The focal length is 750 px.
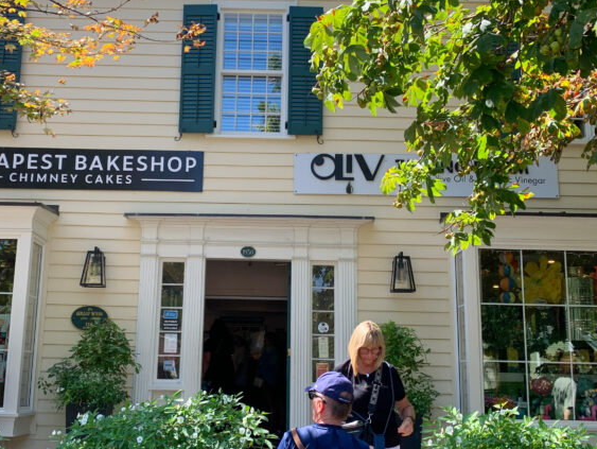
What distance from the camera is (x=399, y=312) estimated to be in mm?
8500

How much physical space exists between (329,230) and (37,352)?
140 inches

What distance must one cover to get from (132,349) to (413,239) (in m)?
3.41

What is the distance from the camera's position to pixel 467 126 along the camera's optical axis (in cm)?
513

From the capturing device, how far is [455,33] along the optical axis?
569 centimetres

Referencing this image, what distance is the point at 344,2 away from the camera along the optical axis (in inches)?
358

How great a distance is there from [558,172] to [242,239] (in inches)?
149

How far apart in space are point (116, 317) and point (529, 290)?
464 centimetres

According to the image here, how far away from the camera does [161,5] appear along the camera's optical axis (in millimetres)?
9115

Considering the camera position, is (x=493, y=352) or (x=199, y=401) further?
(x=493, y=352)

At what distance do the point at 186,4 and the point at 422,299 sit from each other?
14.9 feet

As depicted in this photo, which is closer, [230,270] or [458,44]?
[458,44]

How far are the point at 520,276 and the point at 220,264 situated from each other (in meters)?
4.55

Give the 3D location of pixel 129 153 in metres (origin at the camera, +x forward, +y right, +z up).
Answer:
(8.69, -1.98, 0.83)

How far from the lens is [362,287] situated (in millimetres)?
8551

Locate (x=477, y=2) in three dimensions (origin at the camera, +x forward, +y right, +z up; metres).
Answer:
(9.34, 2.21, 2.75)

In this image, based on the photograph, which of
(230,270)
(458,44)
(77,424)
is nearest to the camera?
(77,424)

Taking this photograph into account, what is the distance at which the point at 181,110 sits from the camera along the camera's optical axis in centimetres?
881

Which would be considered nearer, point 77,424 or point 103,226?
point 77,424

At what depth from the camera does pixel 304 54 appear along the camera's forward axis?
29.7 ft

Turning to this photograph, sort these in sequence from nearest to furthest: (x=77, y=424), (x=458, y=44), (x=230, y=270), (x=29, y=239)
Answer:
(x=77, y=424)
(x=458, y=44)
(x=29, y=239)
(x=230, y=270)

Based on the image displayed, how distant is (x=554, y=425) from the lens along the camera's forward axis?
11.1ft

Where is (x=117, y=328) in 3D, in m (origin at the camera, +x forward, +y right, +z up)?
(8.14, -1.99, -1.14)
